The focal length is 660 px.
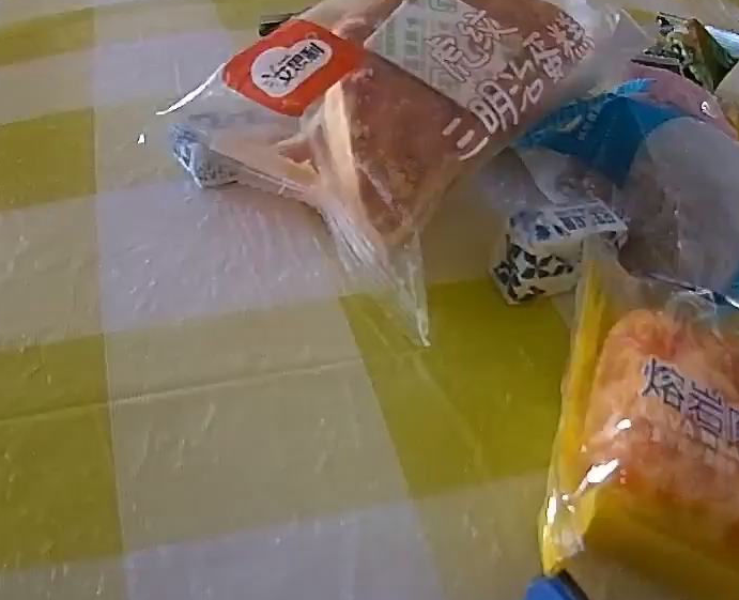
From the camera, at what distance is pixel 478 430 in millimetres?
143

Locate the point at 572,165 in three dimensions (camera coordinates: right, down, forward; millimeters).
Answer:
(61, -41, 187)

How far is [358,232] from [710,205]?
9.9 centimetres

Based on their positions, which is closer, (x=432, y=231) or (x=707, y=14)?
(x=432, y=231)

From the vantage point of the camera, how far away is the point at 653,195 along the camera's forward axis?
172 mm

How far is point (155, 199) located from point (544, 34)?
0.119m

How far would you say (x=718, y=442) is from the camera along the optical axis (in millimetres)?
100

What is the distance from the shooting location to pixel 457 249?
0.184m

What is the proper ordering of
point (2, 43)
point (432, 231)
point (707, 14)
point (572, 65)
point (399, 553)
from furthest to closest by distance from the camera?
point (707, 14) > point (2, 43) > point (432, 231) > point (572, 65) > point (399, 553)

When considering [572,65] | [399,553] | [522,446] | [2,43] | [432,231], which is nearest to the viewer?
[399,553]

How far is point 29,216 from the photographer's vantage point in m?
0.175

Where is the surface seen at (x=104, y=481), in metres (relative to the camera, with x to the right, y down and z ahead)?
(-0.053, 0.036, 0.121)

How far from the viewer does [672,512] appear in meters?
0.096

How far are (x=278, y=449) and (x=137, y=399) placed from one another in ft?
0.110

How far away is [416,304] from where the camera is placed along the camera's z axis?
163 mm

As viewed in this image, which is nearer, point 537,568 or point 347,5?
point 537,568

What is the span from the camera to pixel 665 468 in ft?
0.319

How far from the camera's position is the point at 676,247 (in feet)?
0.535

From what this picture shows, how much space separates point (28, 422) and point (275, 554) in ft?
0.204

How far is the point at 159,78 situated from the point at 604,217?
170mm

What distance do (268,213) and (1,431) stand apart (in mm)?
94

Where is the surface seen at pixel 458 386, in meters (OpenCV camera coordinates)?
(0.021, 0.019, 0.150)

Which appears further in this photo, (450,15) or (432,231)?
(432,231)
